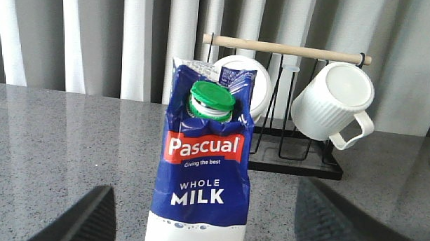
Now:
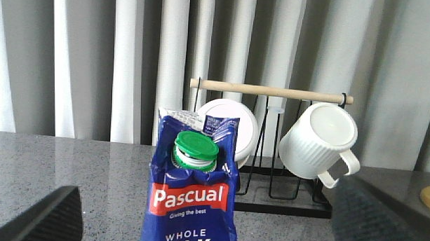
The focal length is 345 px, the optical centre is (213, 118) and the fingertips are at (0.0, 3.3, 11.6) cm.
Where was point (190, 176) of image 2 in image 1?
[205, 126]
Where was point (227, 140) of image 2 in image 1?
[244, 91]
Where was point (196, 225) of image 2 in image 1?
[210, 175]
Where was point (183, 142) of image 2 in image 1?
[199, 91]
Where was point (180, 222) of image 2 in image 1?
[194, 171]
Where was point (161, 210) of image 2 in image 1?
[176, 158]
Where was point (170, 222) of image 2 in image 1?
[185, 171]
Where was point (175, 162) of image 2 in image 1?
[191, 112]
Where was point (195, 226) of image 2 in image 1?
[209, 176]
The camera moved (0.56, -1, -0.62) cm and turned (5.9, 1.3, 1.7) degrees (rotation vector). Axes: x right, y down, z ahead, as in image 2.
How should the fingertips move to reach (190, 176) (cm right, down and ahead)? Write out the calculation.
In image 1: (205, 126)
Lens distortion: small
Corrected for the turn = (205, 126) rotated by (-5.9, -1.3, -1.7) degrees = (198, 162)
Shift in y = 162 - 176 = -14 px
Pixels from centre = 162 - 118 = 44 px
Depth = (focal length × move down - pixels from centre × move ahead) / shift = (345 × (-1) - 44 × (-0.62)) / (-14) = (-345 - (-27.28)) / (-14) = -317.72 / (-14) = 22.7 cm
Right of the camera = (x - centre x) × depth / focal length = (190 - 213) × 22.7 / 345 = -1.5 cm
Down from the camera = (y - centre y) × depth / focal length = (176 - 118) × 22.7 / 345 = 3.8 cm
Offset = (right, down, depth) - fingertips = (-1.5, 3.8, 22.7) - (0.0, 3.3, 11.6) = (-1.5, 0.5, 11.1) cm
If I closed now, would that point be between the fingertips? no
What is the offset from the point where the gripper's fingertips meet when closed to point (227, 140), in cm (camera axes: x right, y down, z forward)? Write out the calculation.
In image 1: (244, 91)
Lens distortion: small
Corrected for the turn = (244, 91) rotated by (-5.9, -1.3, -1.7) degrees = (236, 126)
Shift in y = 126 - 140 = -14 px
Pixels from centre = 126 - 118 = 8 px
Depth = (focal length × move down - pixels from centre × move ahead) / shift = (345 × (-1) - 8 × (-0.62)) / (-14) = (-345 - (-4.96)) / (-14) = -340.04 / (-14) = 24.3 cm
Right of the camera = (x - centre x) × depth / focal length = (227 - 213) × 24.3 / 345 = 1.0 cm
Down from the camera = (y - centre y) × depth / focal length = (140 - 118) × 24.3 / 345 = 1.5 cm
Offset = (right, down, depth) - fingertips = (1.0, 1.5, 24.3) - (0.0, 3.3, 11.6) = (1.0, -1.8, 12.7) cm
If I closed now, would that point be between the fingertips? no
